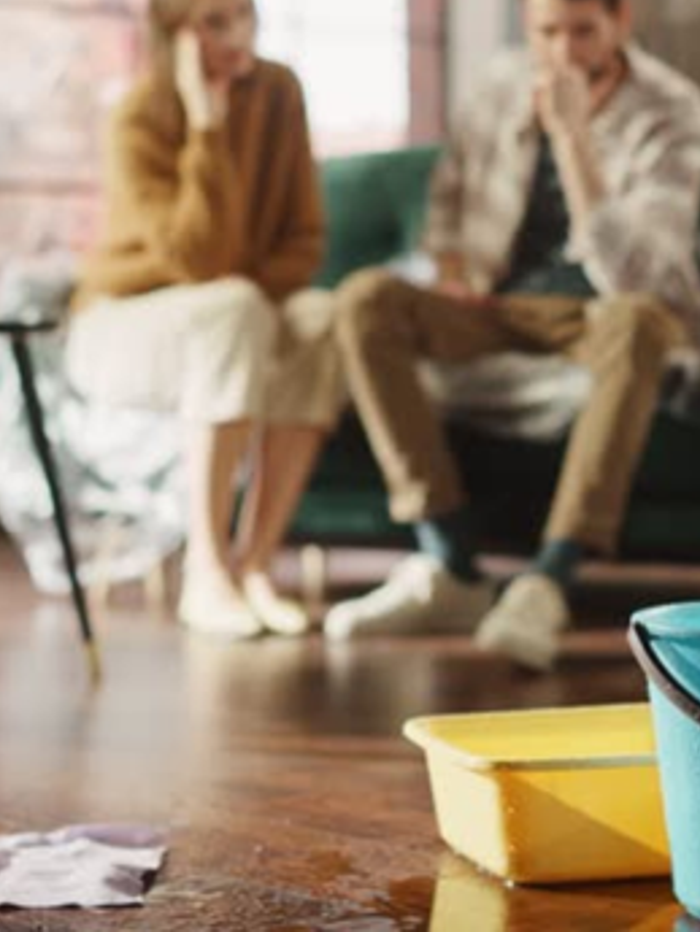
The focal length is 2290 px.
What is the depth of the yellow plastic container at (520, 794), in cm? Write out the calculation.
Edge pixels: (430, 793), (661, 793)
True size ≈ 16.9 cm
Apparent size = 661 - 430 = 231 px
Depth = focal length * true size / apparent size = 2290 * 16.9 / 231 = 167.5 cm
